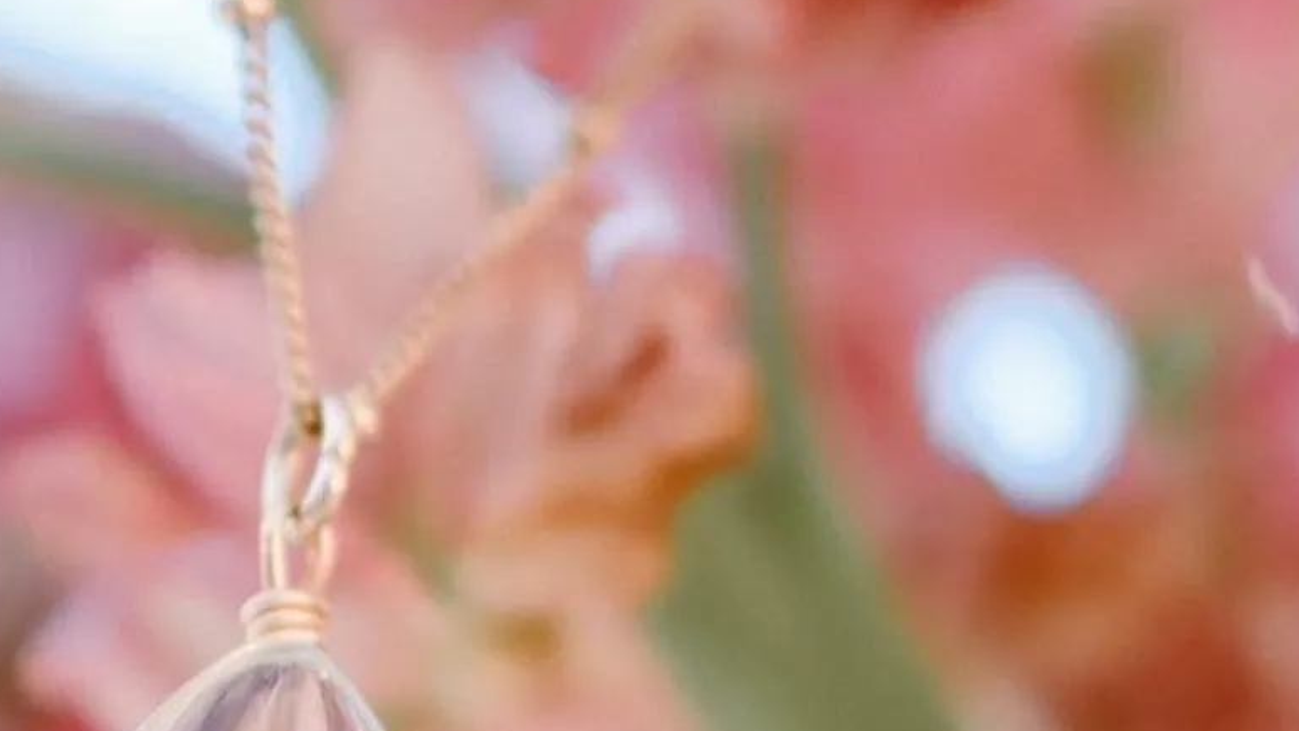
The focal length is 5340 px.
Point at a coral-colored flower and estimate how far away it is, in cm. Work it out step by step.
Position in the image: (451, 464)
Edge pixels: (51, 550), (728, 338)
Apparent span = sqrt((728 - 51)^2 + (550 - 338)^2) = 709 px
Physical span ≈ 2.8 cm
Distance from the camera = focal length * physical span / apparent span = 5340 * 2.8 / 709 = 21.1 cm
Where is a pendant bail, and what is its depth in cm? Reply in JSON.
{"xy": [305, 498], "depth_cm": 20.4}
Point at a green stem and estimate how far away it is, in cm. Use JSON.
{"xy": [810, 629], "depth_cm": 21.4}
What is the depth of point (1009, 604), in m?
0.230
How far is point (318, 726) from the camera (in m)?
0.200
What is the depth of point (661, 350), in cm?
20.2
